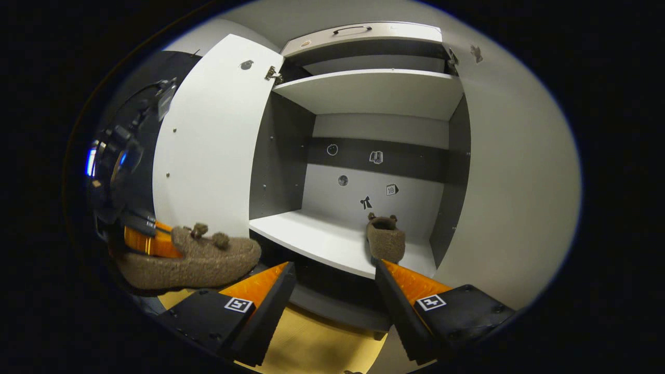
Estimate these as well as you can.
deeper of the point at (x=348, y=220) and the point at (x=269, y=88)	The point at (x=348, y=220).
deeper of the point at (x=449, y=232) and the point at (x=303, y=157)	The point at (x=303, y=157).
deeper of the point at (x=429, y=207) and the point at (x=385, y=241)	The point at (x=429, y=207).
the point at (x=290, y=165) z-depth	55.5 cm.
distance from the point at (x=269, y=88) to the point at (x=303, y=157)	31.6 cm.
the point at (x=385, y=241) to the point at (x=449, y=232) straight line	15.2 cm.
